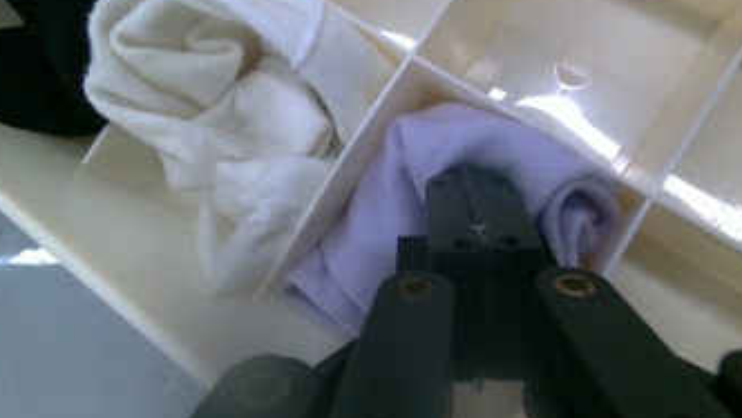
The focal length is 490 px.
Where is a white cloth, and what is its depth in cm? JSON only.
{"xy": [235, 74], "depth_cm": 11.6}
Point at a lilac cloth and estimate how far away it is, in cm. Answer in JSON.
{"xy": [448, 137], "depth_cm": 9.4}
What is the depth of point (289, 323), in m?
0.10
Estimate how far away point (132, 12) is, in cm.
9.6
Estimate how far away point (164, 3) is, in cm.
9.6
